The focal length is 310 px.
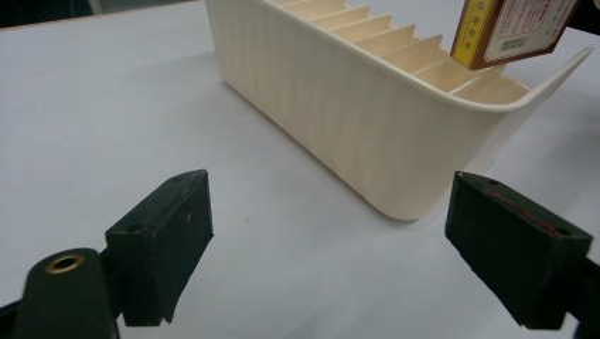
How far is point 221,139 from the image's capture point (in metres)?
0.273

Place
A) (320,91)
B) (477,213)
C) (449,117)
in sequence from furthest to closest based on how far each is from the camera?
(320,91)
(449,117)
(477,213)

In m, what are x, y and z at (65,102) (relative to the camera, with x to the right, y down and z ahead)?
(-0.218, -0.063, 0.283)

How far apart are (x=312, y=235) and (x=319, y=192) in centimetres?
3.8

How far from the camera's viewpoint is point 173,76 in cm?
33.2

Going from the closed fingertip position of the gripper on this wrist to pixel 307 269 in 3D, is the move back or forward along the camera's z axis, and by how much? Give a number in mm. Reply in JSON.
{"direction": "forward", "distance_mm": 83}

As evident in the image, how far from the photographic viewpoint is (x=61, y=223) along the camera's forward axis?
0.199 m

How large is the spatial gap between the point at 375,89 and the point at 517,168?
19.1 cm

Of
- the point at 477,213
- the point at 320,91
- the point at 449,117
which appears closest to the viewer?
the point at 477,213

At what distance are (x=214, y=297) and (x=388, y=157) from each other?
0.435 feet

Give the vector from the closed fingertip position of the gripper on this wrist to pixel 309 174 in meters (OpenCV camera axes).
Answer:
(-0.002, -0.004, 0.138)

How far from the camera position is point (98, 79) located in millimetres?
314

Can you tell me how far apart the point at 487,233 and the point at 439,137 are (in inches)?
3.55

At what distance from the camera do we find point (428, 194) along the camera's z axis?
193 mm

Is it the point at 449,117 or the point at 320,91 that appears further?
the point at 320,91

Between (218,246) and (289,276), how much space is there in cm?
5.0

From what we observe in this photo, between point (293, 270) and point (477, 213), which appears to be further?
point (293, 270)

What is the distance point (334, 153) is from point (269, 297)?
110 mm

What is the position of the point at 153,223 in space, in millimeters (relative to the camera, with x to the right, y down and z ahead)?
(-30, 11, 63)

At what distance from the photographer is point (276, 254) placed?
20.1 cm

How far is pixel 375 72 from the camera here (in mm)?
165

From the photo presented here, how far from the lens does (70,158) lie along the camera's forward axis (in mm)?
237

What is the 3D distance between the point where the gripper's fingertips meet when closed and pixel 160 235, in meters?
0.063

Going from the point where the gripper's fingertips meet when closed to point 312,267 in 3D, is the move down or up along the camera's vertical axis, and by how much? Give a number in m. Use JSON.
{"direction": "down", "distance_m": 0.055}

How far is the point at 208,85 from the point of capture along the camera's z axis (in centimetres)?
32.6

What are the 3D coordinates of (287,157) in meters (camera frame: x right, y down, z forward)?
(-0.010, -0.011, 0.264)
